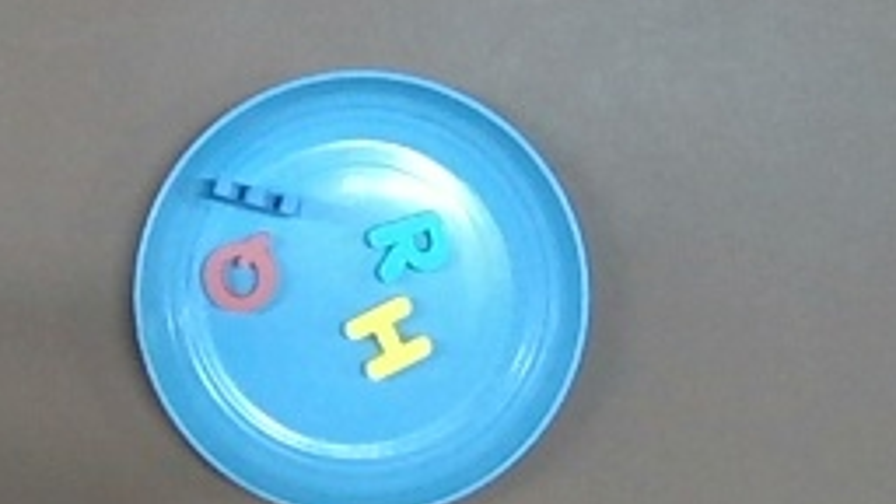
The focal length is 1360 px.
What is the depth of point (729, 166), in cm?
59.9
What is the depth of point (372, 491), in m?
0.605
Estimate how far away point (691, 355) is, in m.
0.607
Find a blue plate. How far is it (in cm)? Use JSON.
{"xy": [358, 260], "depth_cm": 60.6}
